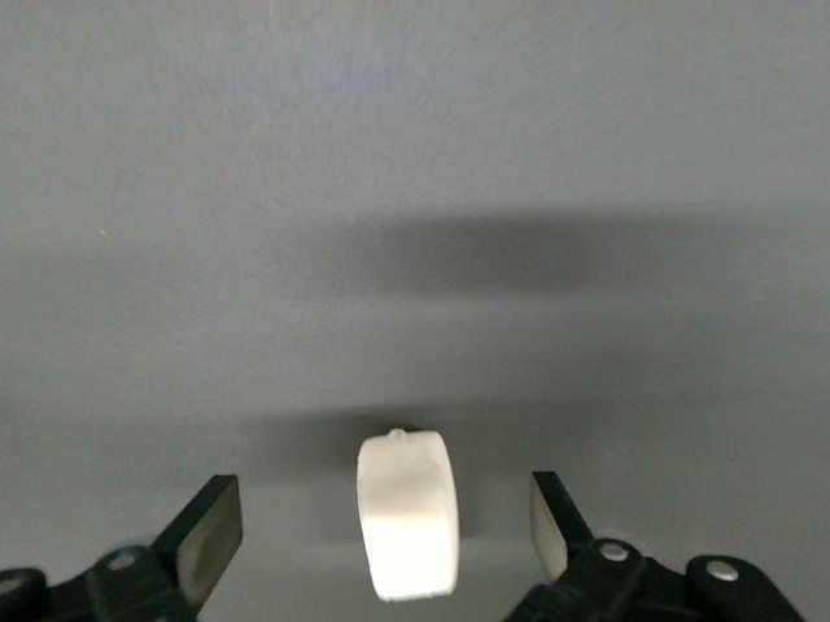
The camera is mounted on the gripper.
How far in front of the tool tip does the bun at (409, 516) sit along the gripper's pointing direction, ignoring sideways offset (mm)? 12 mm.
